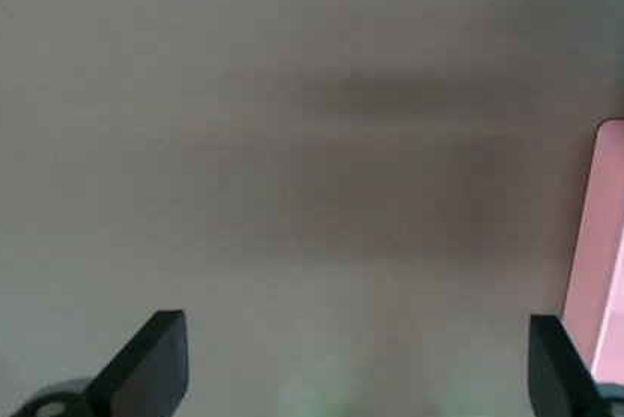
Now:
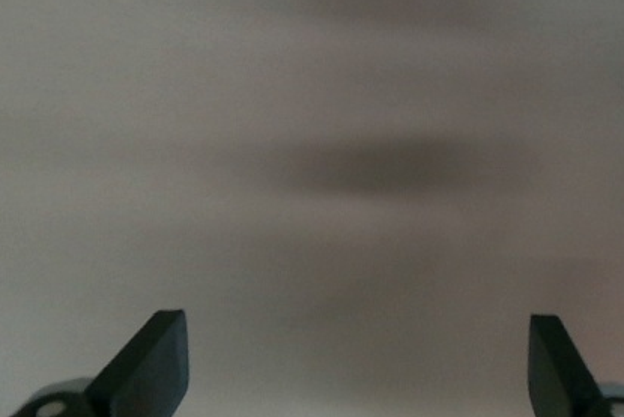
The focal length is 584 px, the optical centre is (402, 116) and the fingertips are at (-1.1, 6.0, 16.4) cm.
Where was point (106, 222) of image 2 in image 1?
[161, 143]
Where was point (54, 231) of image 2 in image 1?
[126, 151]
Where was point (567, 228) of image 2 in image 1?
[484, 115]
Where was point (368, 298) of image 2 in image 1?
[349, 183]
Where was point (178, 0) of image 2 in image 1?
out of view
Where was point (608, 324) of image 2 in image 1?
[522, 184]
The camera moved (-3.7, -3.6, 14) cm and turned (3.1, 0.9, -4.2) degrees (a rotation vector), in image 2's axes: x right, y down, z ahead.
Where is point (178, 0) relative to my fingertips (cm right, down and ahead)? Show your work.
Same point in image 1: out of view, so can't triangulate
Depth ≈ 27.9 cm
Right of the camera = (x - centre x) · depth / focal length = (178 - 402) · 27.9 / 584 = -10.7 cm
Down from the camera = (y - centre y) · depth / focal length = (0 - 116) · 27.9 / 584 = -5.5 cm
From the fingertips = (right, down, depth) - fingertips = (-10.7, -5.5, 27.9) - (-1.1, 6.0, 16.4) = (-9.6, -11.5, 11.5) cm
Is that point where the fingertips would close? no
